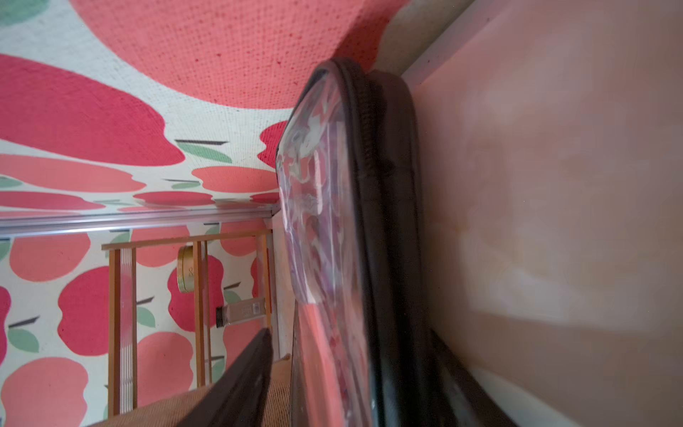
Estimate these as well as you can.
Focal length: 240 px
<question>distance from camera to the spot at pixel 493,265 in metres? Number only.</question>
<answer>0.069</answer>
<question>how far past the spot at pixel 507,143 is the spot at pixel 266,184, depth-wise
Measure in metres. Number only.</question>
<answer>0.363</answer>
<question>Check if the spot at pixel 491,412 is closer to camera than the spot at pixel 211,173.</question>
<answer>yes</answer>
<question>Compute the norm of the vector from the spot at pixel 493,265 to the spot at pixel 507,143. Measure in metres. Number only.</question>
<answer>0.032</answer>
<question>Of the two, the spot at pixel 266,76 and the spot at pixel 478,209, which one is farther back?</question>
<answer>spot at pixel 266,76</answer>
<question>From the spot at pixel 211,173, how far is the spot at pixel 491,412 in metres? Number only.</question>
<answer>0.374</answer>
